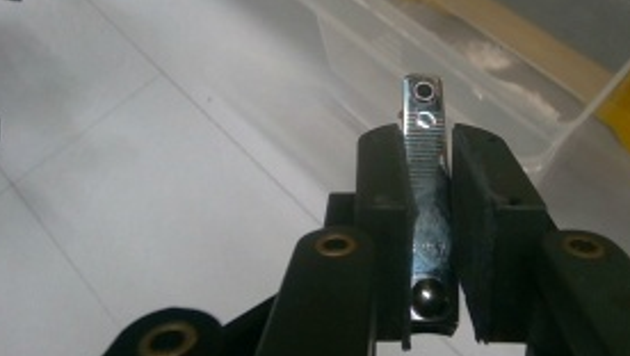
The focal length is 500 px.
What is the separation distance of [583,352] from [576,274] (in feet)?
0.03

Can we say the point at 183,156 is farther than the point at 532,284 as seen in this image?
Yes

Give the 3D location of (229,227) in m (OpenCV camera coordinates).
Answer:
(-0.039, 0.023, 0.243)

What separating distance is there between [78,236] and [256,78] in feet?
0.38

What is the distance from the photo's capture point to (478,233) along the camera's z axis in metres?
0.08

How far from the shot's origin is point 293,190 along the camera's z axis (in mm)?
246

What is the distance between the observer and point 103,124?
27.8 cm

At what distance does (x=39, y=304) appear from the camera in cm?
24.2

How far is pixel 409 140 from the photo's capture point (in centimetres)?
9.2

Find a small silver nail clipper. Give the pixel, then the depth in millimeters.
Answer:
[423,179], 91 millimeters

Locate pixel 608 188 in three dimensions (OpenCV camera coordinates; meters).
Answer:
(0.138, 0.005, 0.218)

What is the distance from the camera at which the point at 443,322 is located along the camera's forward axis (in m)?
0.08

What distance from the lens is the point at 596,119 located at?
233 millimetres

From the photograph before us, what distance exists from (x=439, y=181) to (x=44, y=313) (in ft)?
0.70

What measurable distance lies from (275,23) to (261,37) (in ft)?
0.04

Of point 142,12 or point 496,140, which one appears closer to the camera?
point 496,140

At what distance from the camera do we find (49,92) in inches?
11.52

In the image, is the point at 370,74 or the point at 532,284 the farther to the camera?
the point at 370,74
